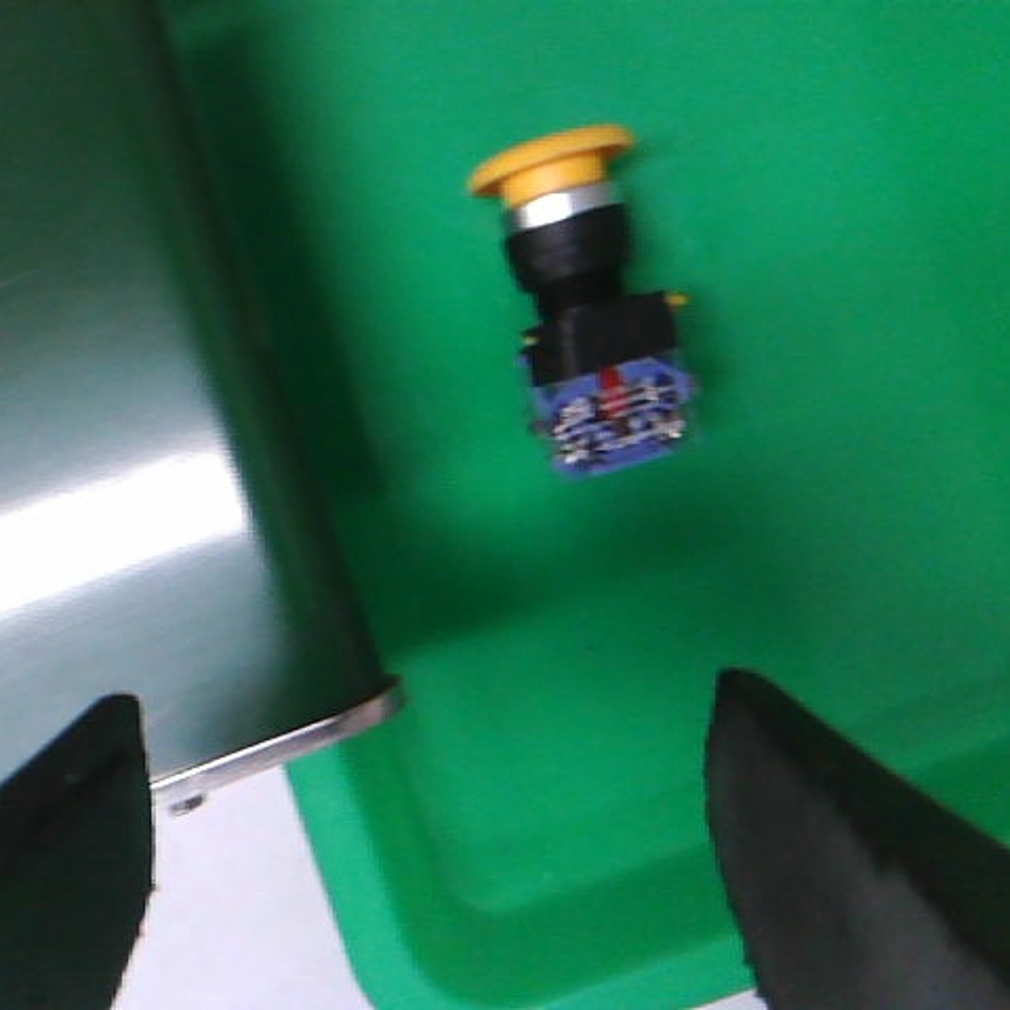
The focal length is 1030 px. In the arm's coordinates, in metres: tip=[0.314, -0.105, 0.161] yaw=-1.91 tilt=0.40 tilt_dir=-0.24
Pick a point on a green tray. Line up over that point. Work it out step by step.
Green tray: pixel (861, 173)
Spot straight below the gripper: (464, 628)
Offset right in the image ≈ 0.101 m
Offset up in the image ≈ 0.111 m
Image right, in the arm's axes = (cos(yaw), sin(yaw)) = (cos(-1.91), sin(-1.91)) = (-0.333, -0.943)
Image up, in the arm's axes = (-sin(yaw), cos(yaw)) = (0.943, -0.333)
Move = offset right × image right + offset up × image up = 0.101 × (-0.333, -0.943) + 0.111 × (0.943, -0.333) = (0.071, -0.132) m
Target = tip + move = (0.314, -0.105) + (0.071, -0.132) = (0.385, -0.237) m
Distance to move = √(0.071² + (-0.132)²) = 0.150 m
Lined up before moving (within 0.02 m)? 0.150 ≥ 0.02, so no
